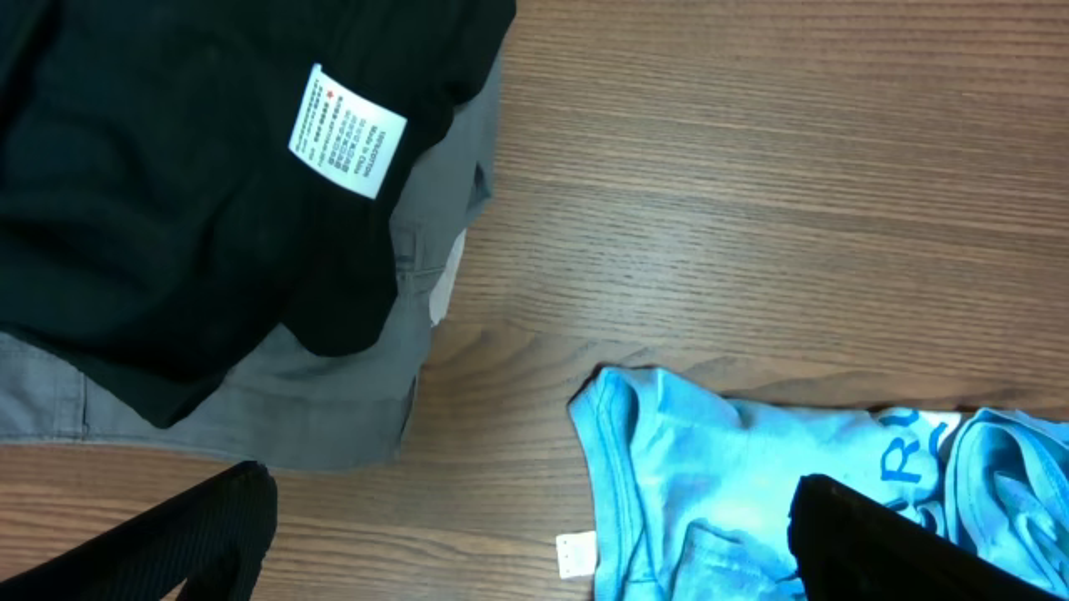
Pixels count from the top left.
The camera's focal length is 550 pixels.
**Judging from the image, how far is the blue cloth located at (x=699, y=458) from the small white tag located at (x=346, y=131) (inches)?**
10.1

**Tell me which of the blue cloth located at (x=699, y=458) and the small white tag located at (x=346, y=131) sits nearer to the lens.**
small white tag

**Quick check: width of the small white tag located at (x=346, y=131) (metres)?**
0.029

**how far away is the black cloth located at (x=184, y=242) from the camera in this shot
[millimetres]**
170

